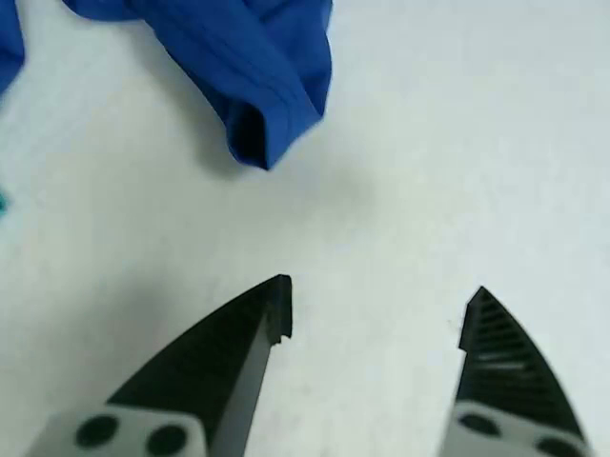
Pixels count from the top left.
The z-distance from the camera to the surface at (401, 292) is 20 centimeters.
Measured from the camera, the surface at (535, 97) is 21 centimeters away.
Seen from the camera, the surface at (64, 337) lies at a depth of 19 centimeters.
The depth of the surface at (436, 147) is 21 centimeters.
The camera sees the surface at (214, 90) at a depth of 19 centimeters.
